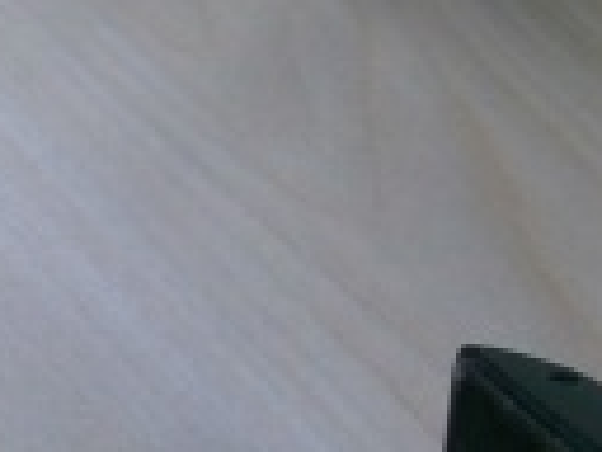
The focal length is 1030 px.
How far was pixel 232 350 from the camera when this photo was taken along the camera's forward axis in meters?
0.150

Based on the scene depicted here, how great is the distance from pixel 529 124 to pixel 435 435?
52 millimetres

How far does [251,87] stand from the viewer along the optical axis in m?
0.167

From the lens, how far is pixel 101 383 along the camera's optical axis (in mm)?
144

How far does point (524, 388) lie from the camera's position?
0.094m

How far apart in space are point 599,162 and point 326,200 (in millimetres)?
43

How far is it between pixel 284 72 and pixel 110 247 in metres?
0.040

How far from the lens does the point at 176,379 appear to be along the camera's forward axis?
147mm

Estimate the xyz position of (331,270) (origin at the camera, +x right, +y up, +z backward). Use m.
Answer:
(0.004, -0.007, -0.158)

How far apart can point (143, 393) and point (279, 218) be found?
3.4 cm

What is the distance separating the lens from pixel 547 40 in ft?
0.593

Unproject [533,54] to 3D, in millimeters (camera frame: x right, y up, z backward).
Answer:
(35, 26, -179)

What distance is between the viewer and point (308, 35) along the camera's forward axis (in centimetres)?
17.2

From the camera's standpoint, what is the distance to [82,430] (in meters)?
0.141

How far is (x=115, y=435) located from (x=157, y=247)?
2.9 cm

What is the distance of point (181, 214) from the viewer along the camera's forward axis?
15.6 centimetres

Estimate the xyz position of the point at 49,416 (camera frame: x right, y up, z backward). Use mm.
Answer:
(-35, -27, -141)
